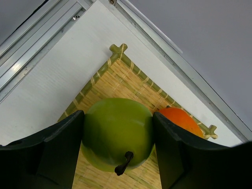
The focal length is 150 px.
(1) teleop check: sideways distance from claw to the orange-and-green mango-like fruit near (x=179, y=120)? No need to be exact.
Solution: Right 7 cm
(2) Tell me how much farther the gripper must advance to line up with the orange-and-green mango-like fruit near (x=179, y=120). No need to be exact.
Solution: 2 cm
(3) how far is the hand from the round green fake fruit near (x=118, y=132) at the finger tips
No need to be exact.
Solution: 4 cm
